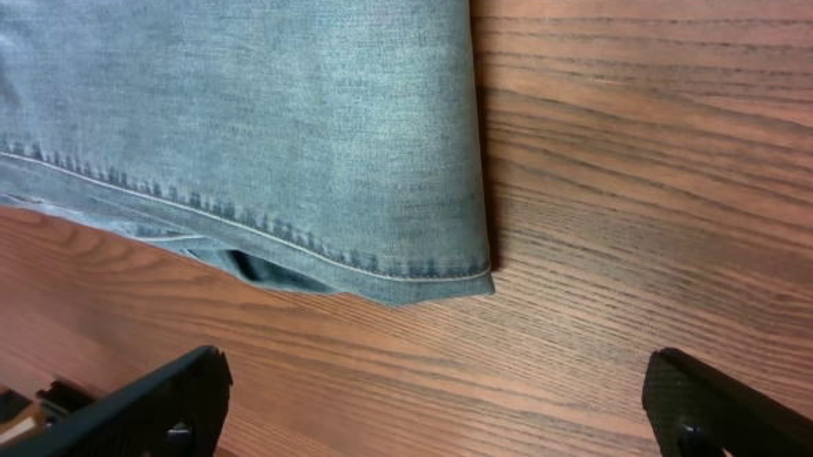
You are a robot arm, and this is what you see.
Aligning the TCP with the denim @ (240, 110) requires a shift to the left.
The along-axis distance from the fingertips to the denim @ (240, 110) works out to 16 cm.
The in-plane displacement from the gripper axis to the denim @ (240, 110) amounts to 10 cm left and 2 cm up.
